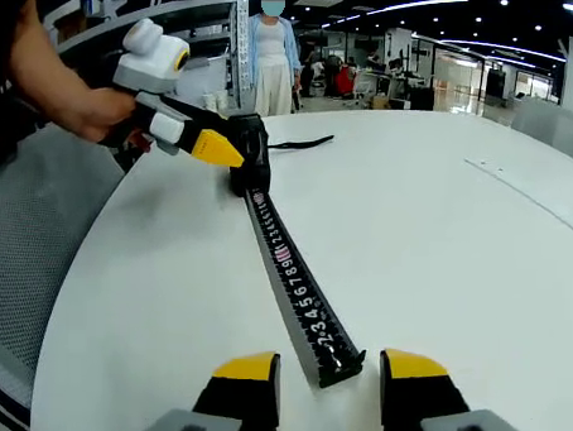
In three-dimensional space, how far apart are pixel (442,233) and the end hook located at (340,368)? roughly 17.3 cm
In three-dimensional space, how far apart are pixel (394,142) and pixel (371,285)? roughly 36.8 cm
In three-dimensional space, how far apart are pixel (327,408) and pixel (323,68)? roughly 573.8 cm
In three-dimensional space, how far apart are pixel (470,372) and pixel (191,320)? roughly 18.1 cm
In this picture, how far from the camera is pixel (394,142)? roughly 46.1 cm
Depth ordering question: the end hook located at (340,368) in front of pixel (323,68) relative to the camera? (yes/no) yes
